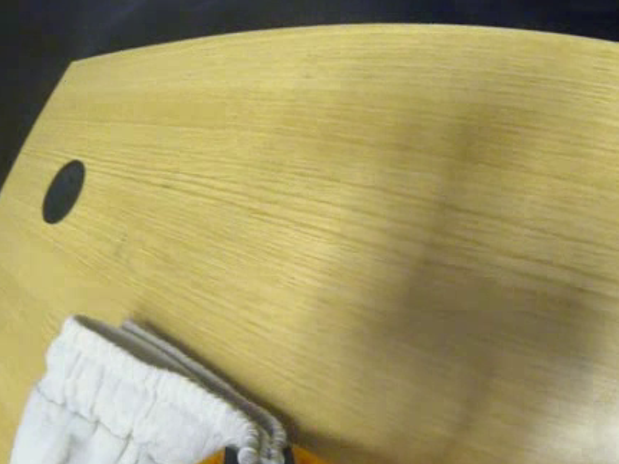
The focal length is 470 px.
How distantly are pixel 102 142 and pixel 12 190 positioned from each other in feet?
0.499

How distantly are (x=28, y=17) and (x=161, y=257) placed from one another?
0.362 m

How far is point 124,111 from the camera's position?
1.137 ft

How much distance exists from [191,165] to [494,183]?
17.6cm

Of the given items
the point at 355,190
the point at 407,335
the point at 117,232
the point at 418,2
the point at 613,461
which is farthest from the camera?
the point at 418,2

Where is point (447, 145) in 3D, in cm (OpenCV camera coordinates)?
(6.1, -4.3, 19.3)

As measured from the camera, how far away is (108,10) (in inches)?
16.29

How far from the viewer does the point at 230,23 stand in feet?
1.574

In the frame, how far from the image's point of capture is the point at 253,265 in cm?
21.4

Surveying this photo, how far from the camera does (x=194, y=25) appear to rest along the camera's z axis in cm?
46.6

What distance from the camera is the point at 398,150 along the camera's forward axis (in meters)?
0.205

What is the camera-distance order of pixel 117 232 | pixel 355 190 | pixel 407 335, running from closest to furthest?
pixel 407 335 < pixel 355 190 < pixel 117 232

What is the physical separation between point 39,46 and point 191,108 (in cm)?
26.1

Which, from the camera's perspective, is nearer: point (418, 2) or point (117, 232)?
point (117, 232)

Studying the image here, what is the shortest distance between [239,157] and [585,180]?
0.178 m

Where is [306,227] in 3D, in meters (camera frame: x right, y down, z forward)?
(-0.001, -0.002, 0.209)

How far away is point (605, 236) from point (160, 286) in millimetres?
214

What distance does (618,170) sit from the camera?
15.0 cm

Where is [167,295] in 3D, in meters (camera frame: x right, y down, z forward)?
(-0.075, 0.038, 0.232)

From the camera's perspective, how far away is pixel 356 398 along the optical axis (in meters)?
0.162

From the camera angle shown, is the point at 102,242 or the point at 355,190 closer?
the point at 355,190

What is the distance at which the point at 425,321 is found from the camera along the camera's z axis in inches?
6.46
